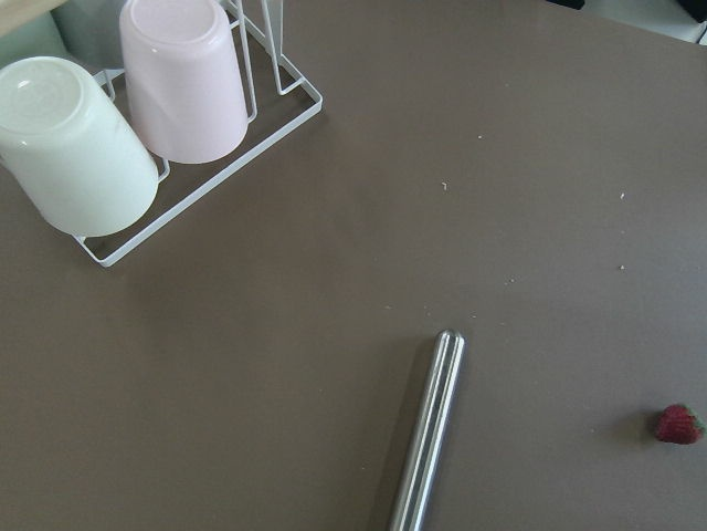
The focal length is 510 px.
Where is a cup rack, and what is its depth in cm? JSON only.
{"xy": [268, 35], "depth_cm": 36.8}
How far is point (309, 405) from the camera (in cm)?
39.1
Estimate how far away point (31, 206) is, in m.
0.394
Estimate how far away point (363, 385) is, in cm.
40.1
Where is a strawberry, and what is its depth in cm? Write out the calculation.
Location: (681, 426)
Endpoints: (679, 404), (679, 444)
Size in the image = 444 − 404 = 40 px
Physical size ≈ 3.2 cm
Distance from the camera = focal length × physical size ÷ size in the image = 510 × 3.2 ÷ 40 = 40.8 cm
